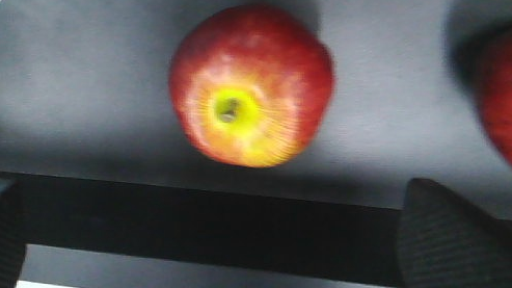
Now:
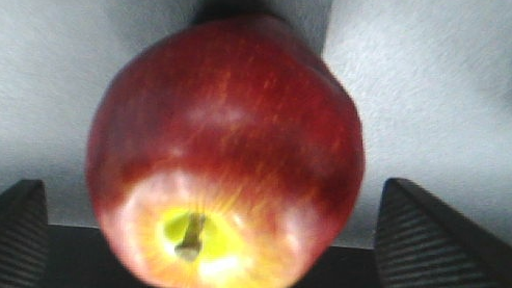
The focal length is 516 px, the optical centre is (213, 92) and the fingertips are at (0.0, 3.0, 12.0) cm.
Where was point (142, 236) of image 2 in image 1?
[201, 109]
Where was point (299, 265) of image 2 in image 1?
[293, 125]
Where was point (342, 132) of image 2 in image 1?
[318, 49]
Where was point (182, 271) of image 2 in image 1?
[223, 136]
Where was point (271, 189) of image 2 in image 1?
[275, 70]
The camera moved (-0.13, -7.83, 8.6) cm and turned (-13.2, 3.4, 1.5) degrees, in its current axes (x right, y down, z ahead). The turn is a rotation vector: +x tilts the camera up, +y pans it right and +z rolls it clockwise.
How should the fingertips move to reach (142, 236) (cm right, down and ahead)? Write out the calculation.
Match in image 1: (201, 109)
Lens distortion: small
Corrected for the turn = (201, 109) rotated by (13.2, -3.4, -1.5) degrees = (168, -11)
Shift in y = -11 - 236 = -247 px
Pixels from centre = -11 - 92 = -103 px
Depth = (focal length * move down - pixels from centre * move ahead) / shift = (516 * (-7.83) - (-103) * 8.6) / (-247) = (-4040.28 - (-885.8)) / (-247) = -3154.48 / (-247) = 12.8 cm
Right of the camera = (x - centre x) * depth / focal length = (142 - 213) * 12.8 / 516 = -1.8 cm
Down from the camera = (y - centre y) * depth / focal length = (236 - 92) * 12.8 / 516 = 3.6 cm
From the fingertips = (right, down, depth) - fingertips = (-1.8, 3.6, 12.8) - (0.0, 3.0, 12.0) = (-1.8, 0.6, 0.8) cm
If I closed now, would that point be between the fingertips? maybe
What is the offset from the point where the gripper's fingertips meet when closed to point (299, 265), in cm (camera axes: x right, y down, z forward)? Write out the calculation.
Match in image 1: (293, 125)
Lens distortion: small
Corrected for the turn = (293, 125) rotated by (13.2, -3.4, -1.5) degrees = (262, 4)
Shift in y = 4 - 265 = -261 px
Pixels from centre = 4 - 92 = -88 px
Depth = (focal length * move down - pixels from centre * move ahead) / shift = (516 * (-7.83) - (-88) * 8.6) / (-261) = (-4040.28 - (-756.8)) / (-261) = -3283.48 / (-261) = 12.6 cm
Right of the camera = (x - centre x) * depth / focal length = (299 - 213) * 12.6 / 516 = 2.1 cm
Down from the camera = (y - centre y) * depth / focal length = (265 - 92) * 12.6 / 516 = 4.2 cm
From the fingertips = (right, down, depth) - fingertips = (2.1, 4.2, 12.6) - (0.0, 3.0, 12.0) = (2.1, 1.2, 0.6) cm
If I closed now, would that point be between the fingertips? maybe
